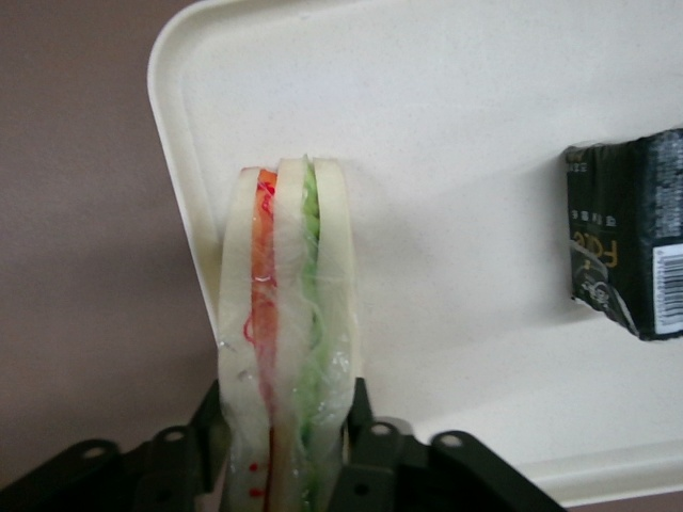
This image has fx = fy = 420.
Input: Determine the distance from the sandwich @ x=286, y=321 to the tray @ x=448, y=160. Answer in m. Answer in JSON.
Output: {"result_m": 0.115}
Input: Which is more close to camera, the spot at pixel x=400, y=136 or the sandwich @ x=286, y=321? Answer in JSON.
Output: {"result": "sandwich @ x=286, y=321"}
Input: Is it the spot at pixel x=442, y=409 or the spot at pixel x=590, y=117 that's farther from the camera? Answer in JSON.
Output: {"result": "spot at pixel x=442, y=409"}
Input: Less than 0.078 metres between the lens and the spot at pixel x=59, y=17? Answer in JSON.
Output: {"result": false}
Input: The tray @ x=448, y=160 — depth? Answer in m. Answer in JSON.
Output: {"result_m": 0.193}
